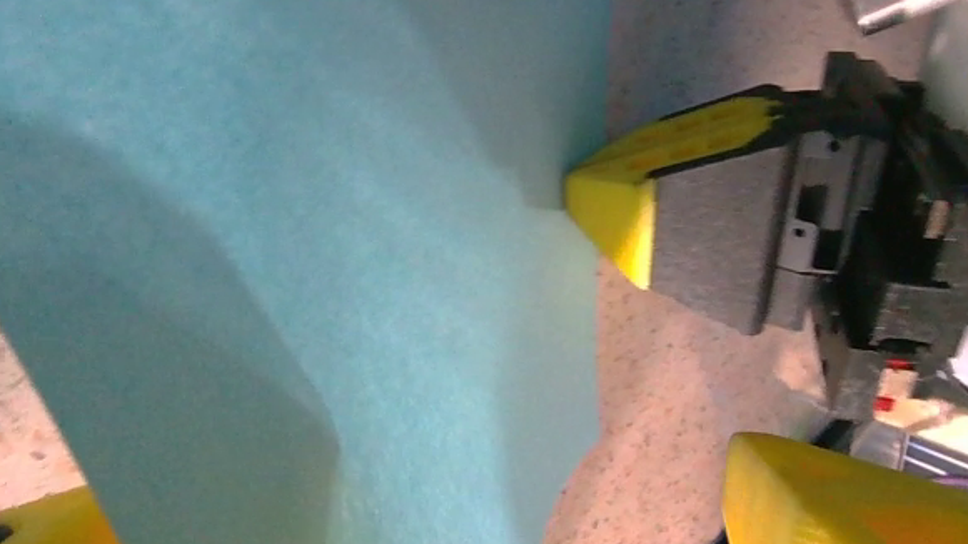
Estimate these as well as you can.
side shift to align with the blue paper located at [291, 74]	0.049 metres left.
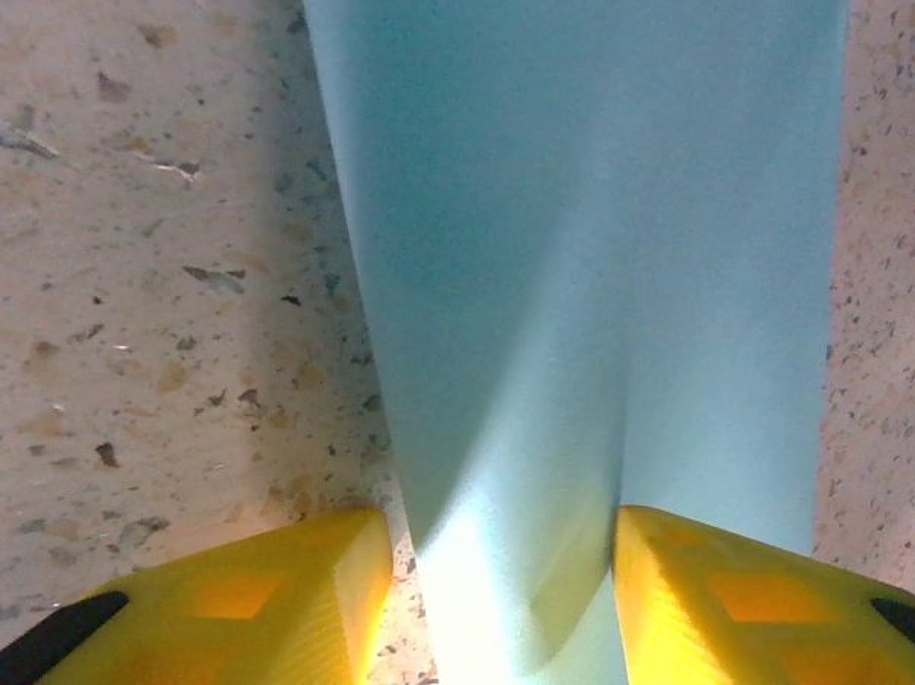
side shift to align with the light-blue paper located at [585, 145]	0.013 metres right.
